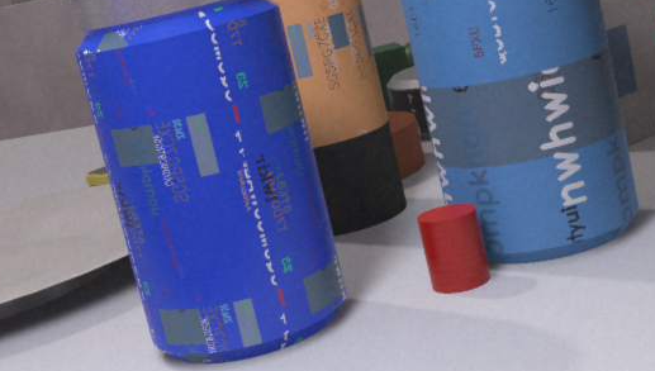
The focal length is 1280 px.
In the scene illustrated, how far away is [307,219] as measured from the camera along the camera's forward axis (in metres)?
0.422

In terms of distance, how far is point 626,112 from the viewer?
0.590m

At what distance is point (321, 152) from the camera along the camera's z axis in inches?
21.52

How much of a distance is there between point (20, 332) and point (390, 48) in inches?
13.53

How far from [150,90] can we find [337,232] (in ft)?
0.569

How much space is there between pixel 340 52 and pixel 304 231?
0.463ft

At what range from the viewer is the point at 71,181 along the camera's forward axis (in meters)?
0.863

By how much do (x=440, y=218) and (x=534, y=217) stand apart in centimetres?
3.3

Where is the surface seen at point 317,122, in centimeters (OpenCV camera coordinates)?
(-0.4, -2.7, 54.4)

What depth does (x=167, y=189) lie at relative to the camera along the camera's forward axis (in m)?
0.406

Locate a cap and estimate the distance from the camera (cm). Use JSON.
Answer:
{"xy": [454, 248], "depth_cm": 43.6}

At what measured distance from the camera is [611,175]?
0.448 metres

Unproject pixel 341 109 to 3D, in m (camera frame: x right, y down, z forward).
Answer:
(0.006, -0.032, 0.545)

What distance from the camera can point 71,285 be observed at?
1.823 feet

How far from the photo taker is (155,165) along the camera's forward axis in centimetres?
40.6

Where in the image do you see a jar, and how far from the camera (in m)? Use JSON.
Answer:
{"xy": [209, 158], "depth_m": 0.403}
